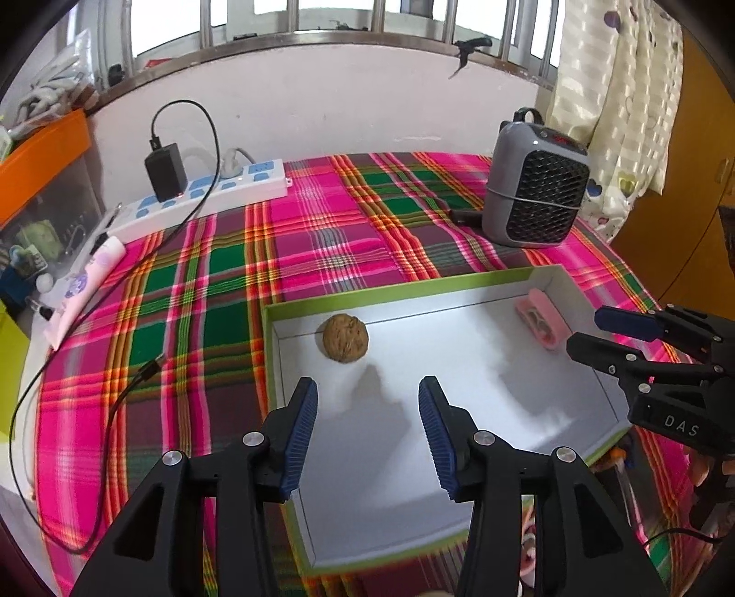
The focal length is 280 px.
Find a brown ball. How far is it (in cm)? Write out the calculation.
Location: (345, 334)
Endpoints: (345, 313), (345, 362)
Span in the image = 362 - 313 = 49 px
Physical span ~ 2.9 cm
Depth = focal length * physical span / span in the image = 280 * 2.9 / 49 = 16.6 cm
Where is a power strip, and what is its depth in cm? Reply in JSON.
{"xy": [264, 181], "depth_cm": 28.8}
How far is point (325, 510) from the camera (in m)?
0.121
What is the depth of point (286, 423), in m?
0.085
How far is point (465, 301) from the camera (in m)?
0.206
